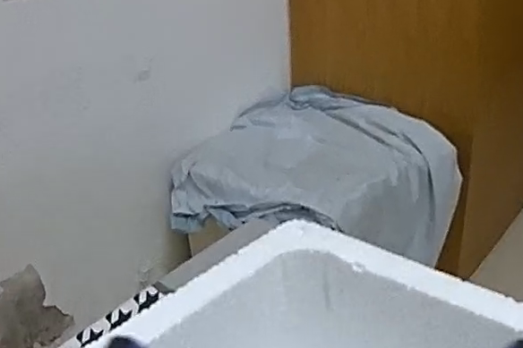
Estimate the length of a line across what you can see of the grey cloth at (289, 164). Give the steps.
Actual span ≈ 67.7 cm
Edge pixels: (193, 151), (459, 187)
Span in the image = √((459 − 193)² + (187 − 151)²) = 268 px
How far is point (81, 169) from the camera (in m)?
1.133
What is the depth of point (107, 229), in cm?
123.5
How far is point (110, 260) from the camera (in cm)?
126.4
